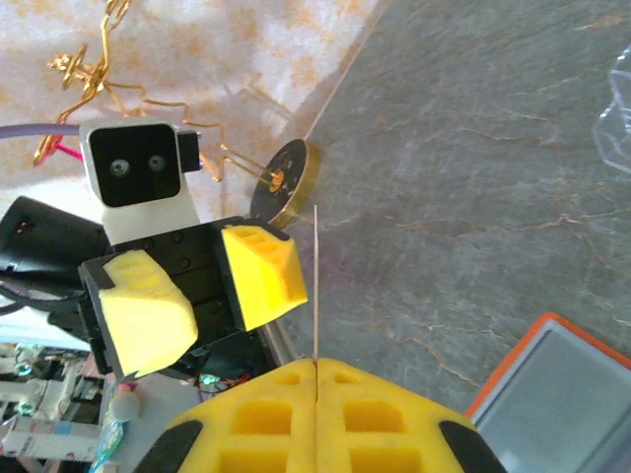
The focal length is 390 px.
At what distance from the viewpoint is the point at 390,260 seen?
1.203 ft

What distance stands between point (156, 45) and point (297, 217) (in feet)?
1.13

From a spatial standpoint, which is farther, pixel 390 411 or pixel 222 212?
pixel 222 212

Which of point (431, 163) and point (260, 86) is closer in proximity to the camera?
point (431, 163)

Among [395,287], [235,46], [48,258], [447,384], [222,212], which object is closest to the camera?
[48,258]

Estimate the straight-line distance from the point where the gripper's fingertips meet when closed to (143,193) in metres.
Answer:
0.16

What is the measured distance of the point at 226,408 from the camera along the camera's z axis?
0.07 m

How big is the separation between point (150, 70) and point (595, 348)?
649mm

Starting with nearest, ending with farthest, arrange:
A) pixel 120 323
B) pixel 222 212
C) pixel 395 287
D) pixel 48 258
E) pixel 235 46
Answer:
pixel 120 323 < pixel 48 258 < pixel 395 287 < pixel 235 46 < pixel 222 212

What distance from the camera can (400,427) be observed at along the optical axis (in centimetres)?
6.8

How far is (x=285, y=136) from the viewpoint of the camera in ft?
2.36

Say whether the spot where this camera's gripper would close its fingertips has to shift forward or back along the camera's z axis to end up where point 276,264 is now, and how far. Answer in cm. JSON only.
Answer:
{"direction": "forward", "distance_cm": 7.4}

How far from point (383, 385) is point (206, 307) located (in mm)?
161

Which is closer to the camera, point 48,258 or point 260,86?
point 48,258

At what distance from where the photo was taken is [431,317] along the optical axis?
1.000ft

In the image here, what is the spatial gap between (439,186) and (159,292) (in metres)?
0.28

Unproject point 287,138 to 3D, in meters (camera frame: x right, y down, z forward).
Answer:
(-0.060, -0.178, 0.722)

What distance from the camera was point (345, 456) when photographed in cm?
5.5

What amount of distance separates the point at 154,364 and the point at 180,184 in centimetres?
10.6

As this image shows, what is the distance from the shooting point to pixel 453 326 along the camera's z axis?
28.7 centimetres

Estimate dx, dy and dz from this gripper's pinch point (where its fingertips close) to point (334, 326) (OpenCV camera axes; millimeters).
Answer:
(15, 59, 297)

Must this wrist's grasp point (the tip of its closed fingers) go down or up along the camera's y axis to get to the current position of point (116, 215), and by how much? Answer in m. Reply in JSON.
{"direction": "up", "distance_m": 0.045}

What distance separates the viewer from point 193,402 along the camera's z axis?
56.5cm

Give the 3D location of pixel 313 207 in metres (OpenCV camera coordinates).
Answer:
(-0.009, -0.035, 0.523)

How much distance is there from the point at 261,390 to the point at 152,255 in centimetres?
15.2

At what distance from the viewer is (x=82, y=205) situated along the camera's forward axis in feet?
2.07

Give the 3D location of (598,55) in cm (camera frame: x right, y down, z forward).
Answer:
(20.6, -13.1, 28.1)
